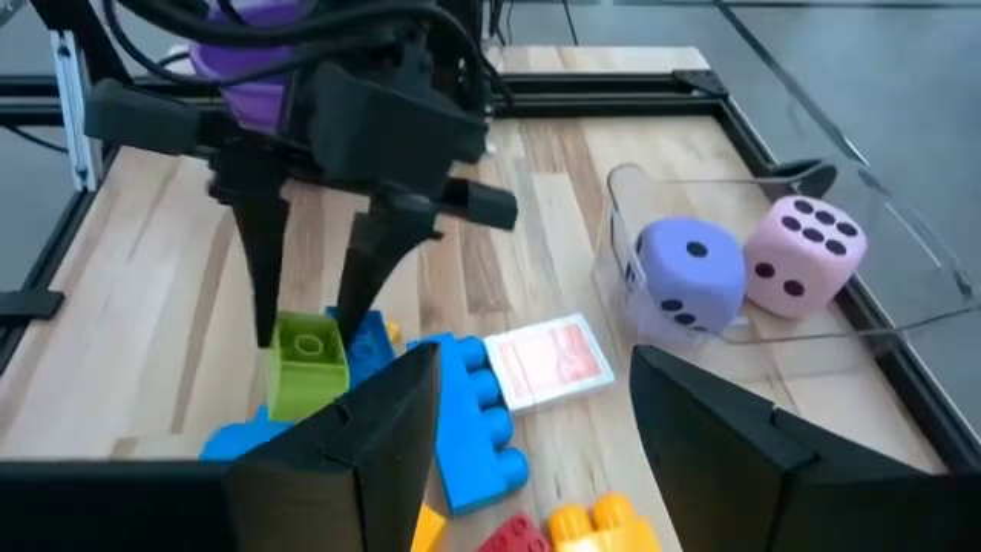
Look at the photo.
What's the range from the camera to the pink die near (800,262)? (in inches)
I'd say 16.4 inches.
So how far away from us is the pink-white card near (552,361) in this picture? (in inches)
Estimated at 15.8 inches.
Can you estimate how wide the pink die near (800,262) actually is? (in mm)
That'd be about 82 millimeters.
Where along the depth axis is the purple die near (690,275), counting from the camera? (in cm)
Close to 38.0 centimeters.
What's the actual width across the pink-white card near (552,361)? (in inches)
It measures about 3.4 inches.
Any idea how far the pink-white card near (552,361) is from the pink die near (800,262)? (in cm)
roughly 22.6 centimeters
